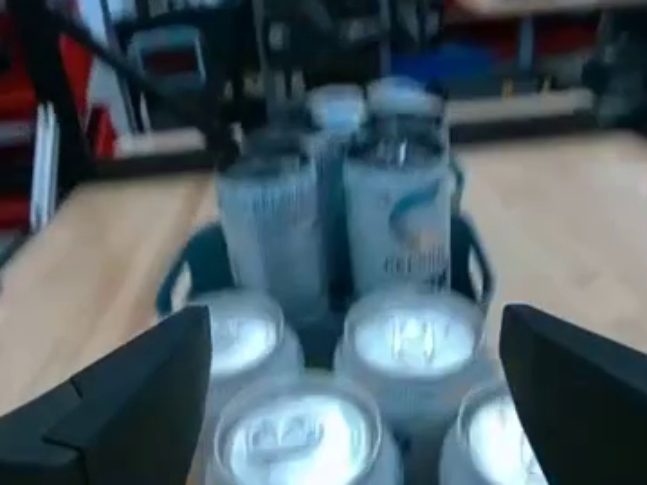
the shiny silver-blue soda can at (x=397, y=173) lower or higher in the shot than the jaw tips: Higher
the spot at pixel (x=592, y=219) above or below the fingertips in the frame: Above
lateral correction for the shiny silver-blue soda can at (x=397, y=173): Right
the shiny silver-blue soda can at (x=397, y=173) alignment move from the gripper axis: 4 cm to the right and 2 cm down
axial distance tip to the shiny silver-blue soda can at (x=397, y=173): 19 cm
